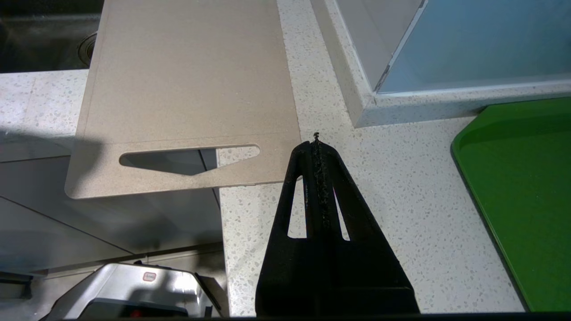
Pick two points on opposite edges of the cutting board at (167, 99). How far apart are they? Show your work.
Real span ~ 25.3 cm
Edges: (84, 99), (293, 99)
Apparent span = 293 - 84 = 209 px
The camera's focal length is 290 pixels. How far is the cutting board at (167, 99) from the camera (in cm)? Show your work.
Depth = focal length * real span / apparent span = 290 * 25.3 / 209 = 35.1 cm
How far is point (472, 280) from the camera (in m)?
0.29
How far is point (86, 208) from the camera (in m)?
0.56
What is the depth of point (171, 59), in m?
0.38
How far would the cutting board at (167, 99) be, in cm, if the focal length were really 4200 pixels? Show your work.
Depth = focal length * real span / apparent span = 4200 * 25.3 / 209 = 508.4 cm
